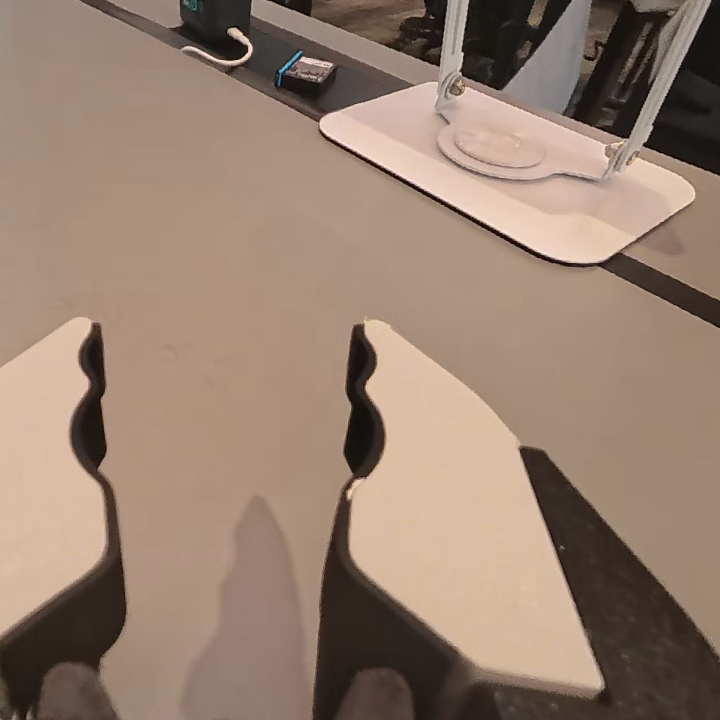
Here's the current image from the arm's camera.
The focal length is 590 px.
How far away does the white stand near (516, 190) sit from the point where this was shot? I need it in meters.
0.423

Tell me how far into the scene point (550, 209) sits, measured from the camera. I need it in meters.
0.413

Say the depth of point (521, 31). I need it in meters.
1.253

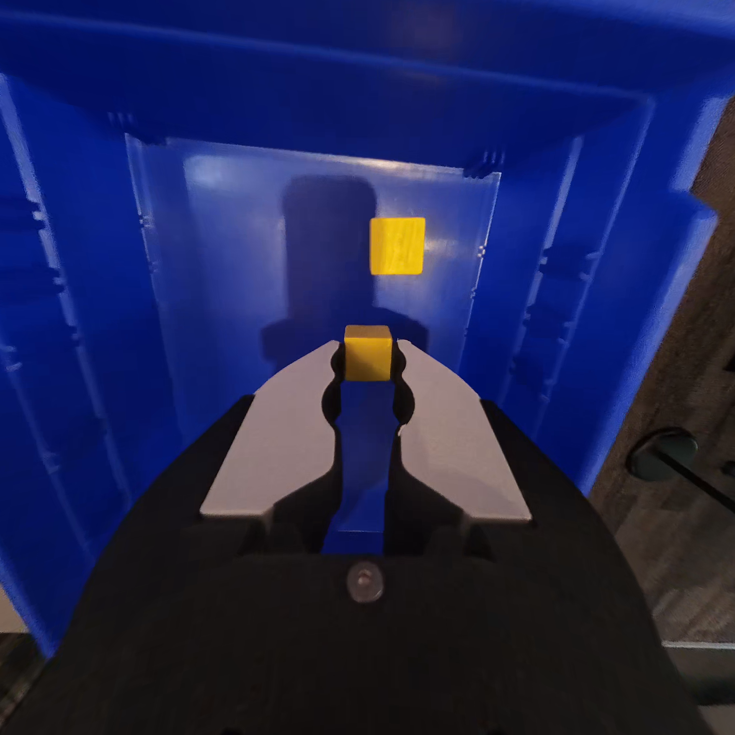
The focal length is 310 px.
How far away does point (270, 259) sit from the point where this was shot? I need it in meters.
0.169

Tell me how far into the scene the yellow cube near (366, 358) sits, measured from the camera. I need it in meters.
0.128

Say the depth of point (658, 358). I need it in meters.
1.020

